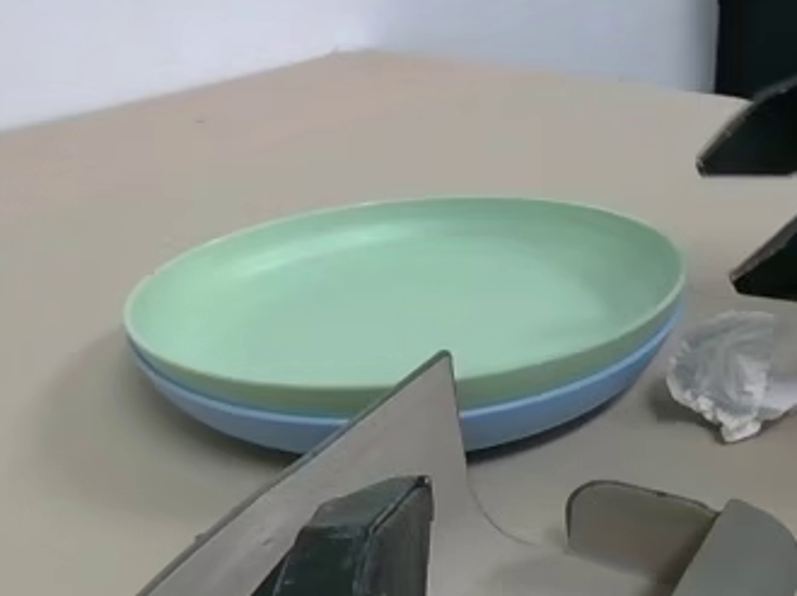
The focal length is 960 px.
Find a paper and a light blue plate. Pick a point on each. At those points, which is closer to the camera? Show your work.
Paper: pixel (725, 377), depth ≈ 29.6 cm
Light blue plate: pixel (510, 421), depth ≈ 26.6 cm
Compare the depths: 26.6 < 29.6
Closer to the camera: light blue plate
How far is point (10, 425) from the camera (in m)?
0.29
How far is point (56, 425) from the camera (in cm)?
29.2
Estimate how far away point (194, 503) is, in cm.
25.6
